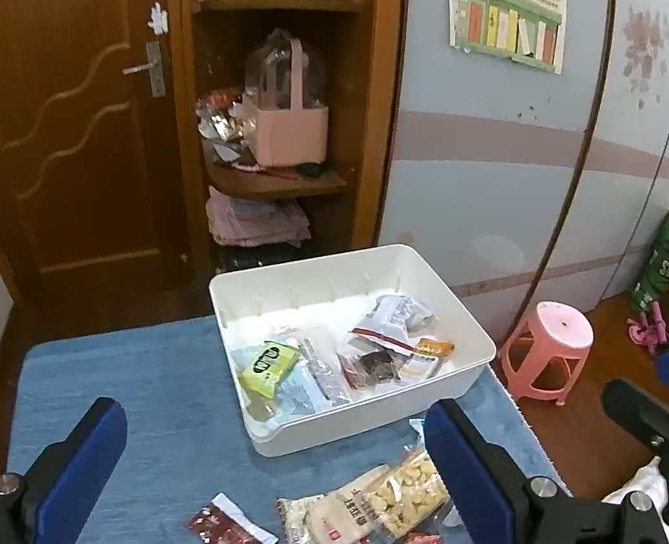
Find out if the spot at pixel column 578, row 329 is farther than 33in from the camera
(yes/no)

yes

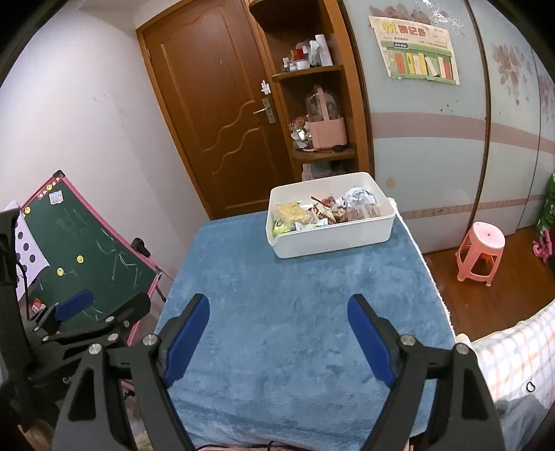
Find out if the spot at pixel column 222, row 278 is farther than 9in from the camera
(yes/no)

yes

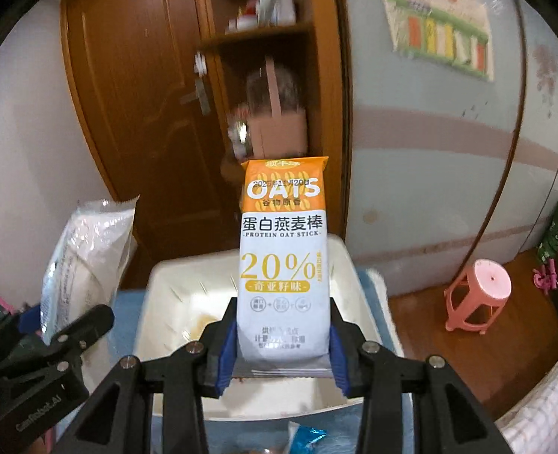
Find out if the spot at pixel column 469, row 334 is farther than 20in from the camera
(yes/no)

yes

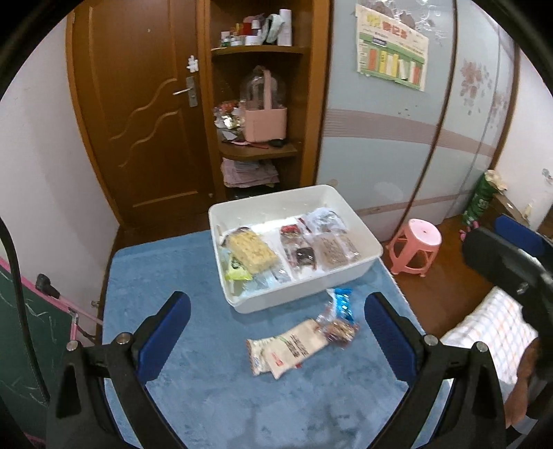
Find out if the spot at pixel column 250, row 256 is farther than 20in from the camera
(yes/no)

no

